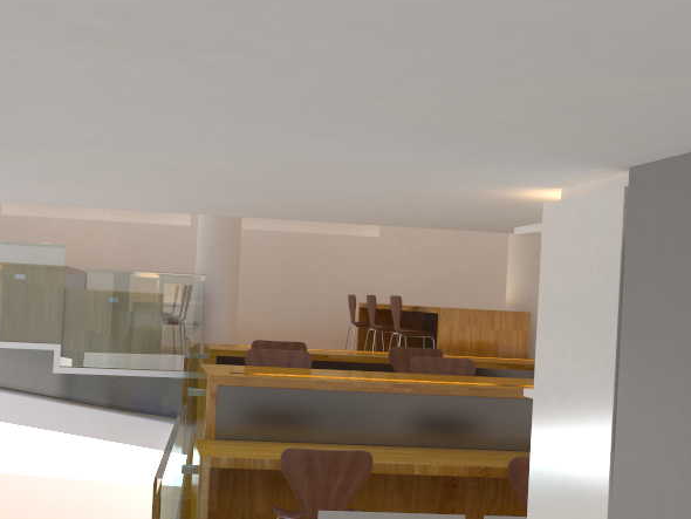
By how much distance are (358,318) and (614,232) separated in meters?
9.83

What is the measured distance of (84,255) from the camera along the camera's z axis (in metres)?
11.5

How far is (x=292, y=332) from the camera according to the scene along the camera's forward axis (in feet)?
39.1

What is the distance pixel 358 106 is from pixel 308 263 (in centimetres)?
1072

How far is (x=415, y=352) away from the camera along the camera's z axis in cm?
733

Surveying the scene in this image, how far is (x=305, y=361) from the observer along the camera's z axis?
597 cm

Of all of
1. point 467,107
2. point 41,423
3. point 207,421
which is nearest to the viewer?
point 467,107

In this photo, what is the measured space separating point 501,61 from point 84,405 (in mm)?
7370

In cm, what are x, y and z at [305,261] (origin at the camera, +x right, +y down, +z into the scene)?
(-47, 3, 1198)

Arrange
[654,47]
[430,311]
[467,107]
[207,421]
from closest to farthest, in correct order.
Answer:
[654,47]
[467,107]
[207,421]
[430,311]

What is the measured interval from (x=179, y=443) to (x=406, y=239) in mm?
8139

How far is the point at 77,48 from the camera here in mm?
1029

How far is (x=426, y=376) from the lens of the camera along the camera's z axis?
5.76 meters

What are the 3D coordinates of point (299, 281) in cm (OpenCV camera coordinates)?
(-54, 26, 1197)

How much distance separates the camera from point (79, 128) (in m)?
1.54

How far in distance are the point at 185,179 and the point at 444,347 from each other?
6.46 metres

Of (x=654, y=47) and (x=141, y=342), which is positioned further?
(x=141, y=342)

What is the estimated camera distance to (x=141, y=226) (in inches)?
458

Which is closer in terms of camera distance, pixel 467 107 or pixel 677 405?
pixel 467 107

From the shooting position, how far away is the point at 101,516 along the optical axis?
1145 centimetres

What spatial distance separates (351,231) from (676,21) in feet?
37.6

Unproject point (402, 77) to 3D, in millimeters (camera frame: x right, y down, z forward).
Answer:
(59, -192, 1114)

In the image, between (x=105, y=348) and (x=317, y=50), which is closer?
(x=317, y=50)
